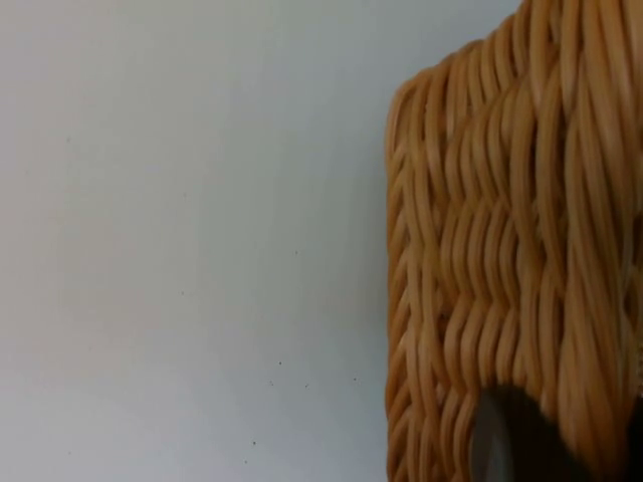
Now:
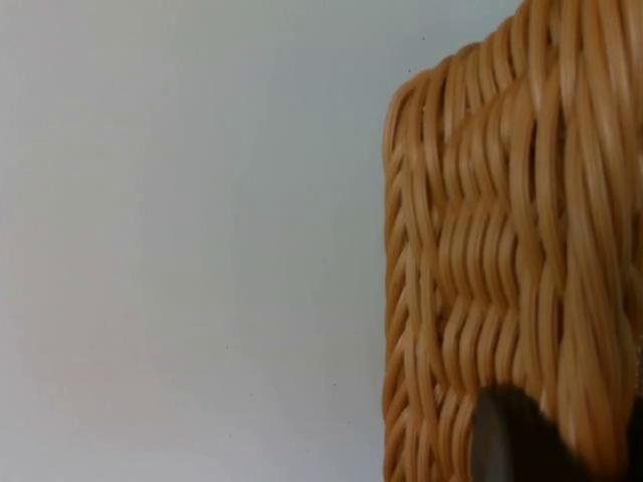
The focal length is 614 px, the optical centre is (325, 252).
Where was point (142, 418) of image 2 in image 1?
[76, 260]
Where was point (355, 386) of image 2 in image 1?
[313, 251]
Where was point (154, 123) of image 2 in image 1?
out of view
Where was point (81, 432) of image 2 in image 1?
[4, 269]
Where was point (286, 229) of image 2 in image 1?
[252, 64]
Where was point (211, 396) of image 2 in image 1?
[157, 245]
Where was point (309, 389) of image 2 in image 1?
[265, 249]
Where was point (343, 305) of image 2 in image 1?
[307, 163]
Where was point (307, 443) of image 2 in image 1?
[259, 306]
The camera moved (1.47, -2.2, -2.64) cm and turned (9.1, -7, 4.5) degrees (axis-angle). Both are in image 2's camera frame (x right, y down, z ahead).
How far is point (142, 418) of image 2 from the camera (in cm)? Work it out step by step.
Same point in image 1: (76, 260)
Lens distortion: small
Without the rotation = (76, 260) rotated by (-9.1, 7, -4.5) degrees = (161, 373)
Parallax in y = 373 − 418 = -45 px
Pixels from centre = 373 − 252 = 121 px
Depth = (focal length × move down − pixels from centre × move ahead) ÷ parallax = (614 × (-2.2) − 121 × (-2.64)) ÷ (-45) = (-1350.8 − (-319.44)) ÷ (-45) = -1031.36 ÷ (-45) = 22.9 cm
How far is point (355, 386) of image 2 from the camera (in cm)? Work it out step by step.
Same point in image 1: (313, 251)
Lens distortion: small
Without the rotation = (313, 251) rotated by (-9.1, 7, -4.5) degrees = (392, 348)
Parallax in y = 348 − 386 = -38 px
Pixels from centre = 348 − 252 = 96 px
Depth = (focal length × move down − pixels from centre × move ahead) ÷ parallax = (614 × (-2.2) − 96 × (-2.64)) ÷ (-38) = (-1350.8 − (-253.44)) ÷ (-38) = -1097.36 ÷ (-38) = 28.9 cm
